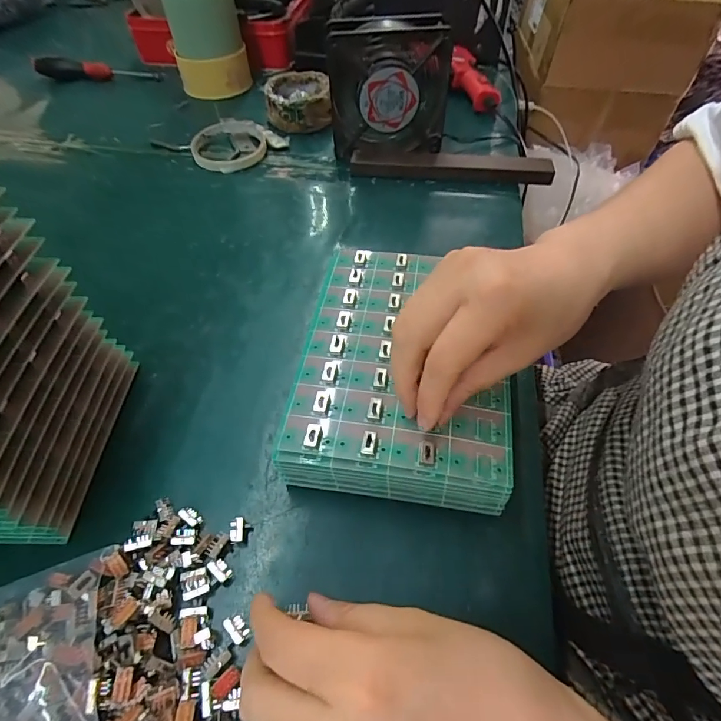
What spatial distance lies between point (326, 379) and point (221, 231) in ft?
0.76

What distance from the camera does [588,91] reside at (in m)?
0.81

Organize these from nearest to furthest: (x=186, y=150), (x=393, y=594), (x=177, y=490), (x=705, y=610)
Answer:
(x=705, y=610) < (x=393, y=594) < (x=177, y=490) < (x=186, y=150)

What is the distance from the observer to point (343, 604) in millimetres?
200

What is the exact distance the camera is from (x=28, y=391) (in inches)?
8.54

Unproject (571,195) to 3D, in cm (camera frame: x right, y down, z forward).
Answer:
(36.6, -28.6, 74.4)

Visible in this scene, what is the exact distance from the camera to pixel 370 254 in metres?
0.32

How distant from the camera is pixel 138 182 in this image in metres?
0.46

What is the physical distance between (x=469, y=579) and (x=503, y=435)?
7.8cm

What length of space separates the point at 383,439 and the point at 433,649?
0.10 meters

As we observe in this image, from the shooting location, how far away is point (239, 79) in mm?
573

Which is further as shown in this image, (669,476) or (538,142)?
(538,142)

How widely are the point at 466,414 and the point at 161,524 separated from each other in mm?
182

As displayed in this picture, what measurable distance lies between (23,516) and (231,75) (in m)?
0.57

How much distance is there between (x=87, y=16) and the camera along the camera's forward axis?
2.660 feet

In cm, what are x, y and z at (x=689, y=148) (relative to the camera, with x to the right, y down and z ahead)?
(23.3, -15.0, 30.3)

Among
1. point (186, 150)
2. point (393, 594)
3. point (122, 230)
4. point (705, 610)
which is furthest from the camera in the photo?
point (186, 150)

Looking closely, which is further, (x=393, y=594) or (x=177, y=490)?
(x=177, y=490)

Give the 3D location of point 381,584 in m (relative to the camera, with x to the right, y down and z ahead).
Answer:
(0.011, 0.119, 0.227)

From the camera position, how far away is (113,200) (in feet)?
1.44

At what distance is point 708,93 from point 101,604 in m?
2.85

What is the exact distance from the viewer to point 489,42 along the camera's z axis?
0.60 meters

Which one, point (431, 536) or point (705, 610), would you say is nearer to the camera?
point (705, 610)
